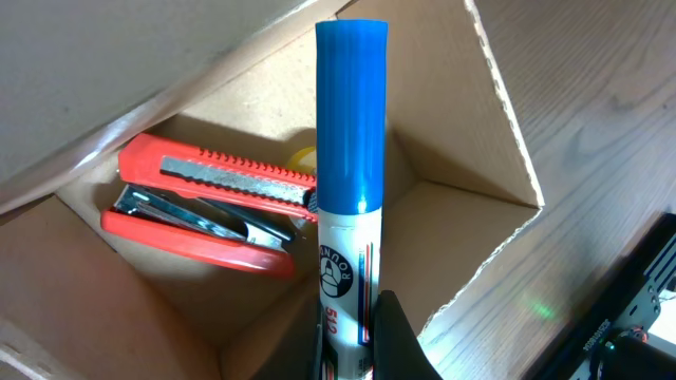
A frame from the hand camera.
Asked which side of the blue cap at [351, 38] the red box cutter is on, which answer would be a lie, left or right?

right

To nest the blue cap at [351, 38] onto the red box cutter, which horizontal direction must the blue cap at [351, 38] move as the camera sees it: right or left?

left

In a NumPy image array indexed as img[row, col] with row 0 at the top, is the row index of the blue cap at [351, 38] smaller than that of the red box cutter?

yes

